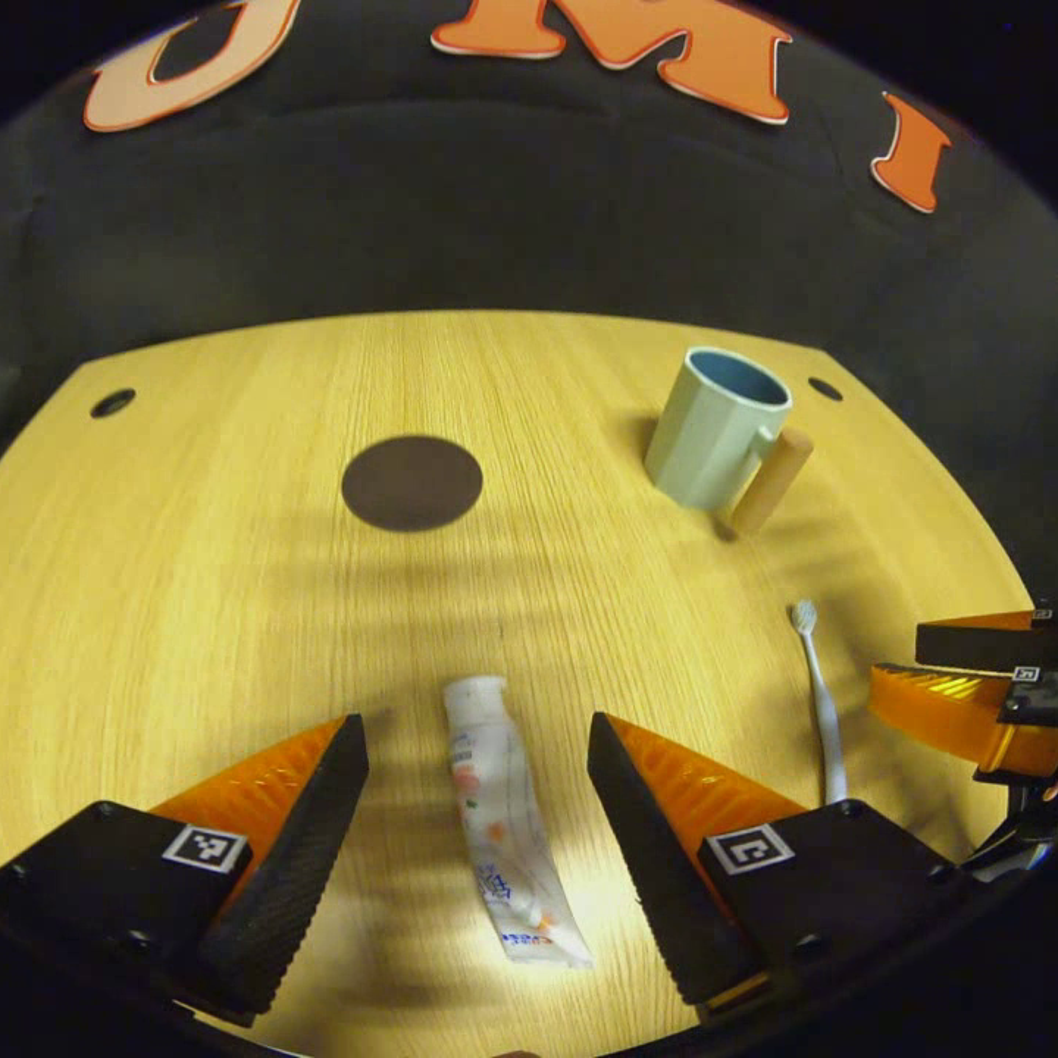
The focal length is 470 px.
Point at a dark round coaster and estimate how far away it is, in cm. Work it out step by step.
Position in the image: (410, 479)
Endpoints: (343, 483), (482, 483)
Apparent span = 482 - 343 = 139 px
Real span ≈ 9.2 cm
Distance = focal length × real span / apparent span = 470 × 9.2 / 139 = 31.1 cm
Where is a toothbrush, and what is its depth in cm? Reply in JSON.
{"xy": [803, 612], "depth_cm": 24.0}
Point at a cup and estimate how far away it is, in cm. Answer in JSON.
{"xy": [731, 413], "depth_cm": 23.5}
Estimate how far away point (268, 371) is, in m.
0.400
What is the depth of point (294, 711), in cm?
20.0
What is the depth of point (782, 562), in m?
0.272
